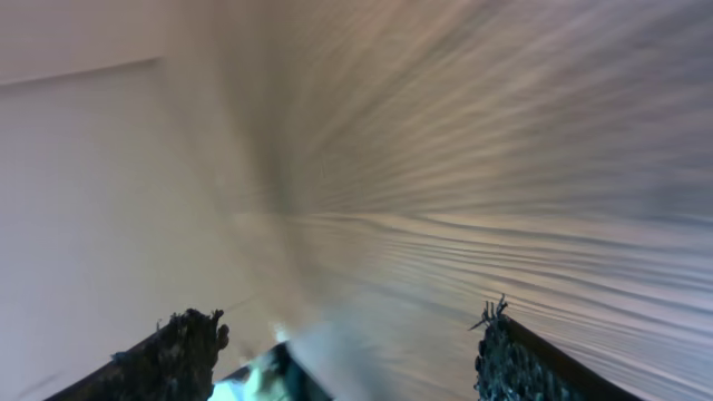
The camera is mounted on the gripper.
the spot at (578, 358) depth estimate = 178 mm
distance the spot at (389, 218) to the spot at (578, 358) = 142 mm
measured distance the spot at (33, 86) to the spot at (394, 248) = 889 mm
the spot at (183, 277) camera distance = 849 mm
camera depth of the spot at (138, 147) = 836 mm
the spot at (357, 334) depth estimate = 439 mm
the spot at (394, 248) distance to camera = 282 mm
